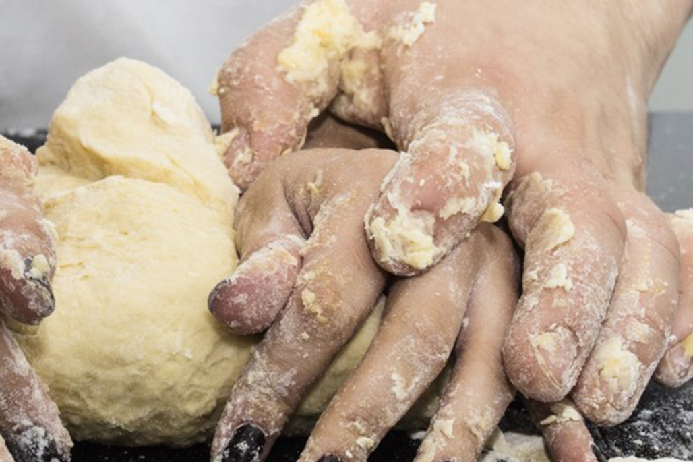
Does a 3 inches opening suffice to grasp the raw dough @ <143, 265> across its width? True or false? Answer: false
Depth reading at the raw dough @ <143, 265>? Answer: 30.1 inches
